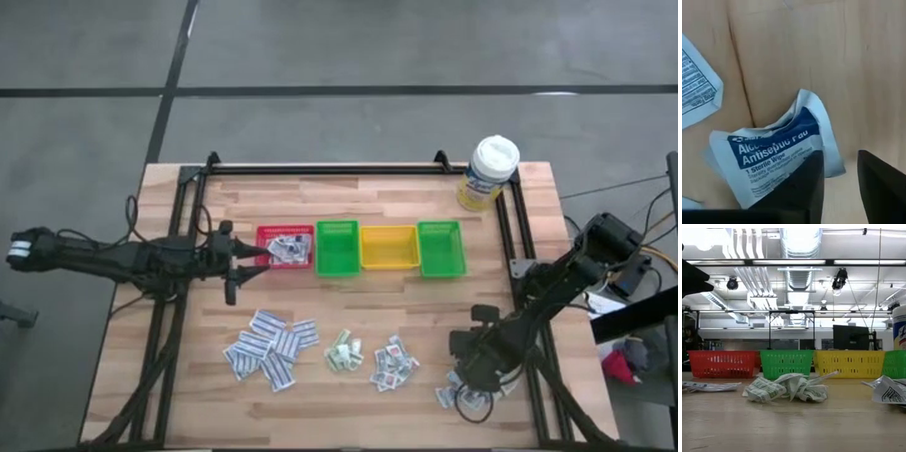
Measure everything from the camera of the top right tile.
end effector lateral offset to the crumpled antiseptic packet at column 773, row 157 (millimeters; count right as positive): -33
